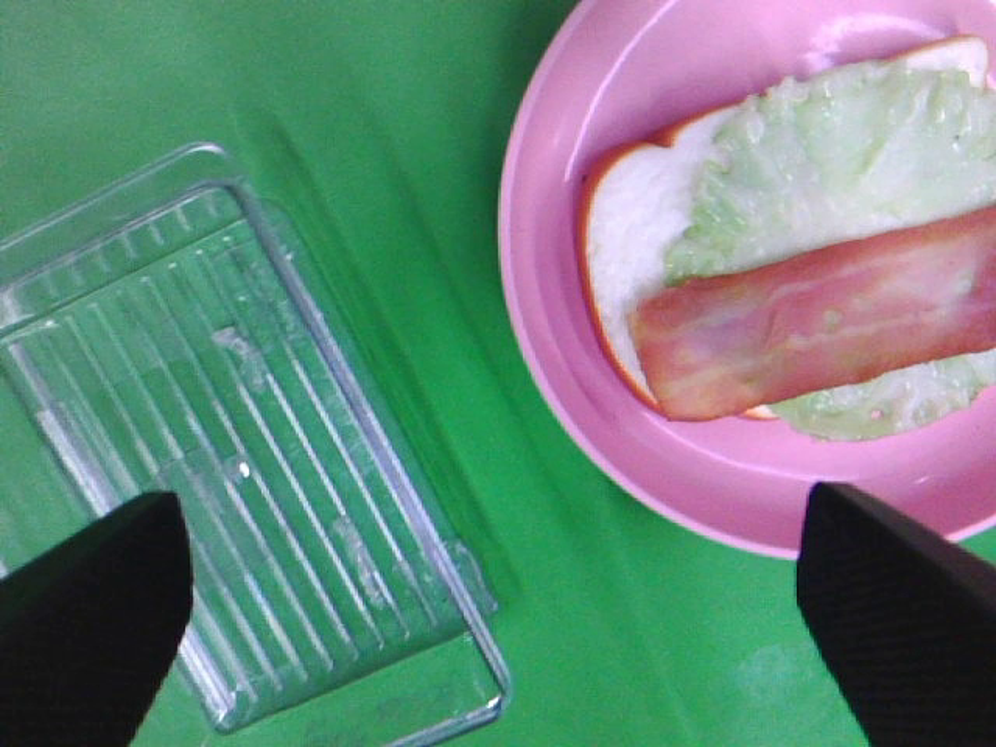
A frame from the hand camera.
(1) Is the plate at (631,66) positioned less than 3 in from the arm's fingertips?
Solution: No
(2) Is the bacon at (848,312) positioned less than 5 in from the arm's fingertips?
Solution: No
